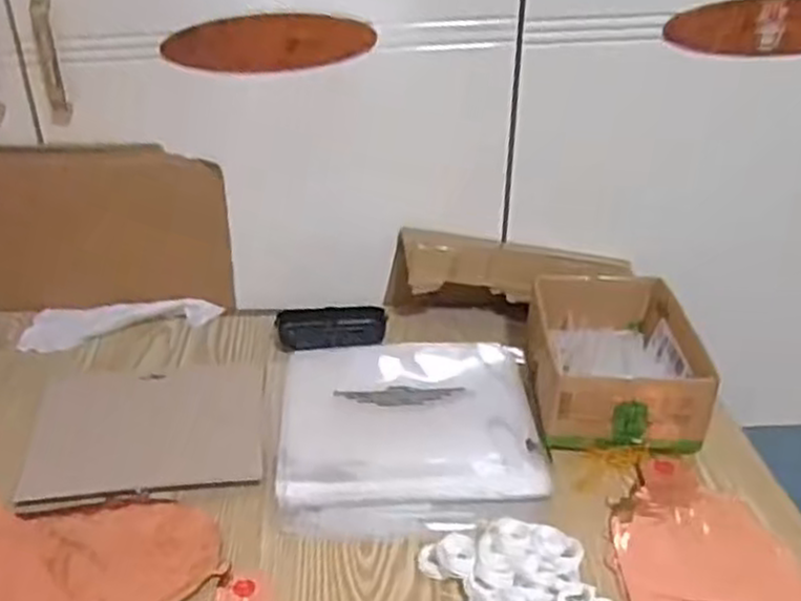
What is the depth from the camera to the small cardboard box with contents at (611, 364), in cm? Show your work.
Opposite edges: (527, 363), (714, 363)
True size across the line of sight ≈ 16.2 cm
Size in the image = 714 - 527 = 187 px
Focal length ≈ 810 px
Depth = focal length × true size / size in the image = 810 × 16.2 / 187 = 70.2 cm
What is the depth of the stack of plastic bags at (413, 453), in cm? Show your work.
Opposite edges: (276, 456), (549, 456)
True size across the line of sight ≈ 22.6 cm
Size in the image = 549 - 276 = 273 px
Depth = focal length × true size / size in the image = 810 × 22.6 / 273 = 67.1 cm
